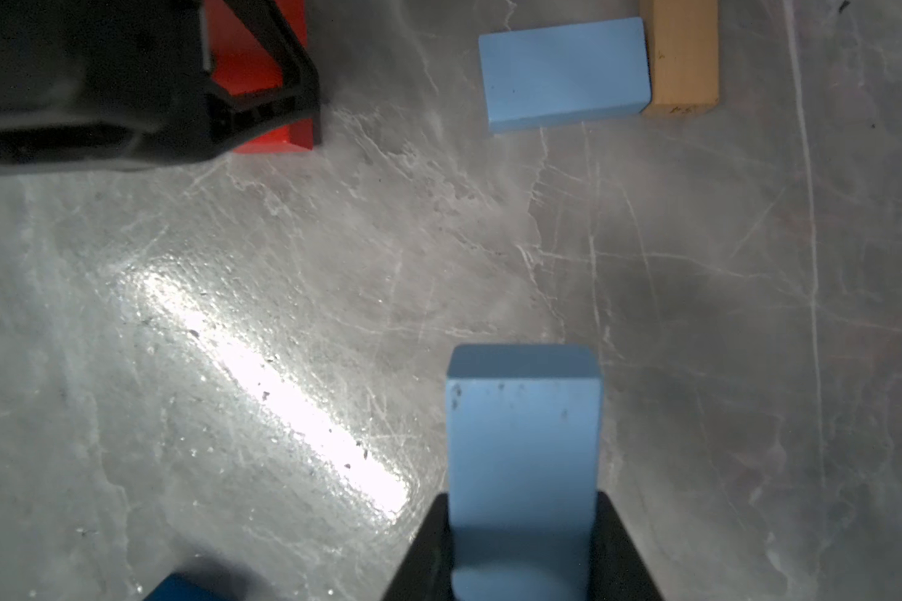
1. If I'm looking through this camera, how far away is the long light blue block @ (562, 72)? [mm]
It's roughly 149 mm from the lens.
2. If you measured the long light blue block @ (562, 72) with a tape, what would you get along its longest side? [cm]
It's about 6.0 cm long.
